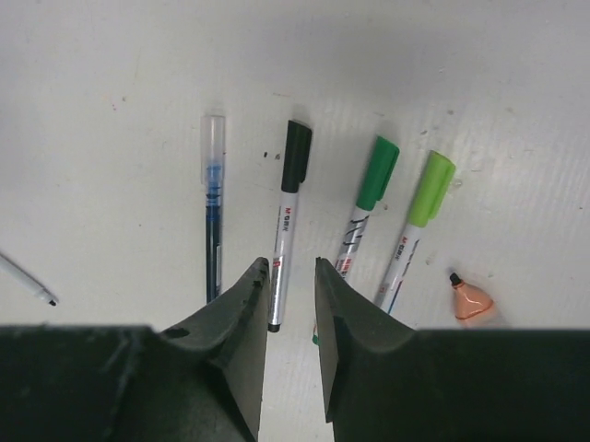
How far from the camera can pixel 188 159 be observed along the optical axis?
0.774ft

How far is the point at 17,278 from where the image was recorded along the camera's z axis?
29.4 cm

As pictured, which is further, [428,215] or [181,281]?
[181,281]

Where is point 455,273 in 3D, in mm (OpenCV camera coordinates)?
(94, 30, 210)

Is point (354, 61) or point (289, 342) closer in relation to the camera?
point (354, 61)

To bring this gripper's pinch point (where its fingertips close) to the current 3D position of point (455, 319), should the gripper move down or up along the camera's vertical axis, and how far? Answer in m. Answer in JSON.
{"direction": "down", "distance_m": 0.043}

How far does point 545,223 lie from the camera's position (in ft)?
0.650

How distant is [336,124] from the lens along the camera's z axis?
0.686 feet

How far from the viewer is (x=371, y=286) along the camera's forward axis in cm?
23.1

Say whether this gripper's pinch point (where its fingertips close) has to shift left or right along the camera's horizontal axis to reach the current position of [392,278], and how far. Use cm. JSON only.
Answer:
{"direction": "right", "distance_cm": 6.0}

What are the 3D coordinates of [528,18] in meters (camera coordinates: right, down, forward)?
(0.114, -0.101, 0.175)

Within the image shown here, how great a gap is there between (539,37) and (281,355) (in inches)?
9.67

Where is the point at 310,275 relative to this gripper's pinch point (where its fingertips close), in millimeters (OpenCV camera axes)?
(11, 17, 89)

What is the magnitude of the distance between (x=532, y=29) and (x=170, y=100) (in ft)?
0.671

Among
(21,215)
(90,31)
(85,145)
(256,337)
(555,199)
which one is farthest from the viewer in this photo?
(21,215)

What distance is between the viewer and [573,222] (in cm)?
19.5

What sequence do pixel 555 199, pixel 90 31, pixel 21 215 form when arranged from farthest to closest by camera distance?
pixel 21 215 → pixel 90 31 → pixel 555 199

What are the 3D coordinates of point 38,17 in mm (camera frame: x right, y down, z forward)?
(-168, -134, 232)

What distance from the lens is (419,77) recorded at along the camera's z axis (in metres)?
0.193

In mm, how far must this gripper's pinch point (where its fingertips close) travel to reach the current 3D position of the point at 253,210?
93

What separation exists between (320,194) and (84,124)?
171 millimetres

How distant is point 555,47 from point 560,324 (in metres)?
0.154

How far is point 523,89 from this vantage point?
184 millimetres

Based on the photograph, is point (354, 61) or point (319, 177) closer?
point (354, 61)

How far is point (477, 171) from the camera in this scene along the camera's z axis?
199 mm

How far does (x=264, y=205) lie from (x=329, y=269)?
0.114 meters

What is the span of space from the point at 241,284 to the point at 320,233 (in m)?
0.124
